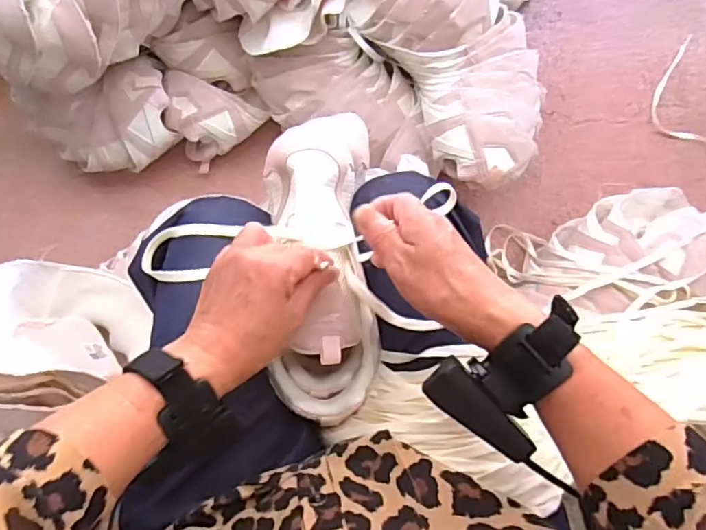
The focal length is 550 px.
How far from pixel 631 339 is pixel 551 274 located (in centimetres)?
13.4

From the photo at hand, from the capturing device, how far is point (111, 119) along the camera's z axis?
78.8cm

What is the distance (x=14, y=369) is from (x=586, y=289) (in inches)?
25.26

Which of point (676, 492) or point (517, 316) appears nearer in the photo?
point (676, 492)

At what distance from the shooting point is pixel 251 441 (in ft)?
1.405

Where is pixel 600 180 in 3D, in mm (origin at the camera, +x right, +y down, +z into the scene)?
(397, -135, 903)

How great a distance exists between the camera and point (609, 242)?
741 mm

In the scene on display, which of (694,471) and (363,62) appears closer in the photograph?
(694,471)

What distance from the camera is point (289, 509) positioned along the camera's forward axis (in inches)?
13.38

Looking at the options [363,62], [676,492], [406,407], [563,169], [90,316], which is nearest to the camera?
[676,492]

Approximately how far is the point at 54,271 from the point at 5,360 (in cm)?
15.4

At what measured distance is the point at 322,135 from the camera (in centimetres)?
48.3

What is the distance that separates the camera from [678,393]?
2.202 ft

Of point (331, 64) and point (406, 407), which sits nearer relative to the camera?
point (406, 407)

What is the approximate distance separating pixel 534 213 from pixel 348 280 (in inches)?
21.36

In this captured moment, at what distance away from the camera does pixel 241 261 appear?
348 mm

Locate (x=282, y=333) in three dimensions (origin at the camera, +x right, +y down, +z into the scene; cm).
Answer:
(-4.6, 4.4, 35.3)

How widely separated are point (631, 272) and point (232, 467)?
0.565 meters

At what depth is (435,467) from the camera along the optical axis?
1.169 ft

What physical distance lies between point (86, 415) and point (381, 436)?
0.188 m

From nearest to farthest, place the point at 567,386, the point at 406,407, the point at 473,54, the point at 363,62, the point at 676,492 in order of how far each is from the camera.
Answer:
the point at 676,492, the point at 567,386, the point at 406,407, the point at 473,54, the point at 363,62

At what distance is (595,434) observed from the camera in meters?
0.285

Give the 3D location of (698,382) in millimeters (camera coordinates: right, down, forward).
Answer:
(419, 142, 689)
